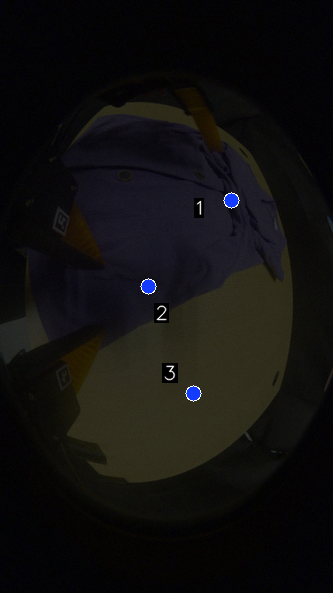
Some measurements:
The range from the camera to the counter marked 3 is 0.181 metres.
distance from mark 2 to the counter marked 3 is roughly 0.169 metres
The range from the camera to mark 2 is 0.152 metres.
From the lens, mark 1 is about 0.182 metres away.
